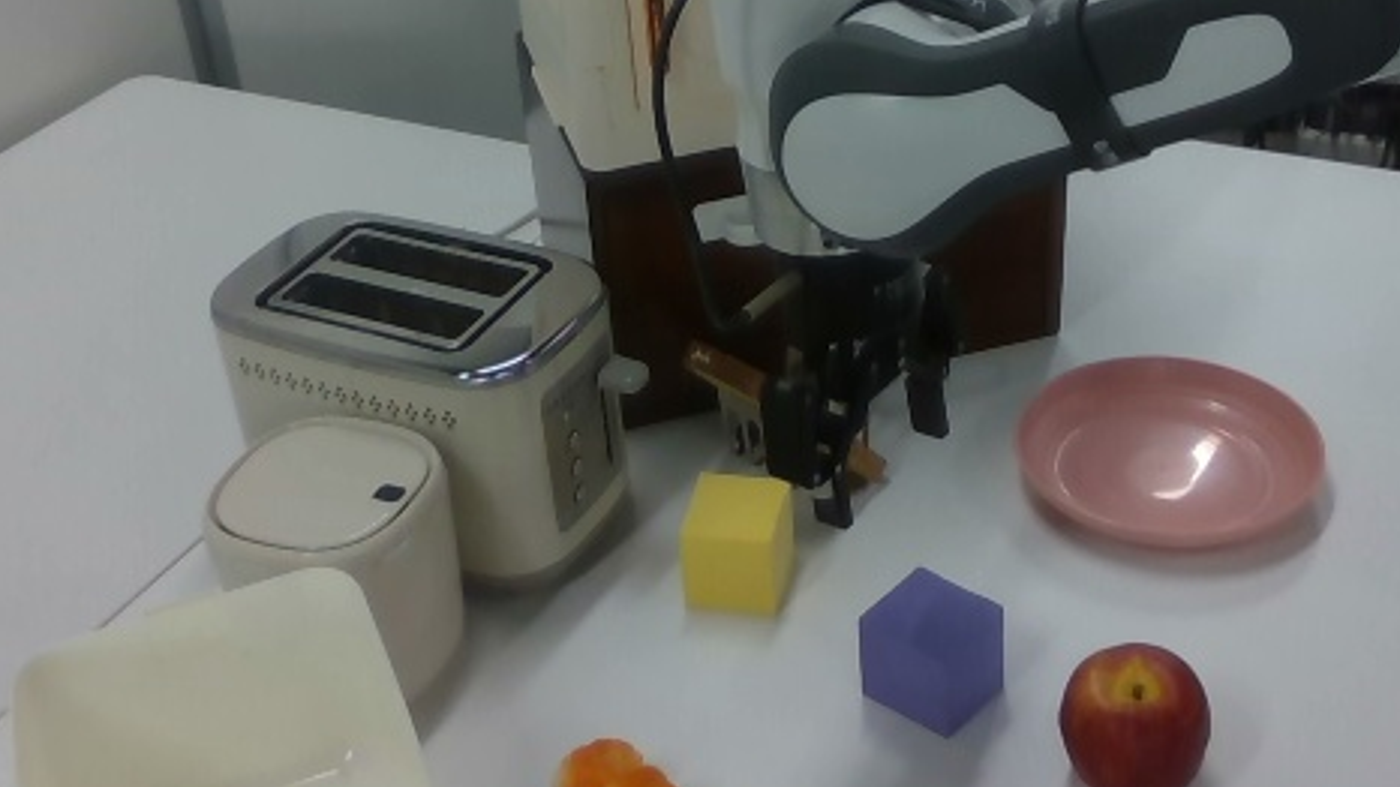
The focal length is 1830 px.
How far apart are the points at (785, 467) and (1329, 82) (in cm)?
38.0
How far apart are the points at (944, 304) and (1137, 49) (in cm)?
34.3
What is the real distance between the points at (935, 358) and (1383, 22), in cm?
40.2
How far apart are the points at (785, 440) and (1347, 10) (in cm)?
38.6
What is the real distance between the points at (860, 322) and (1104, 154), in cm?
24.0
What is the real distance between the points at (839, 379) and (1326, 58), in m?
0.352
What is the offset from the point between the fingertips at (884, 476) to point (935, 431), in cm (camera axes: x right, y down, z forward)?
3.1, -2.3, 1.9
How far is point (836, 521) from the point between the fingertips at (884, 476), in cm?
5.3
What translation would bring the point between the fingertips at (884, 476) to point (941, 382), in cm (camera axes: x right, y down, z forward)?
3.2, -5.1, 0.1
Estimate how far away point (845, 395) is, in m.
0.946
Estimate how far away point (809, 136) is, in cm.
73.7
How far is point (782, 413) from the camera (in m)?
0.924
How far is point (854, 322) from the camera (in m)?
0.914
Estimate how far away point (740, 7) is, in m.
0.830
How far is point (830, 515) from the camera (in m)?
0.967
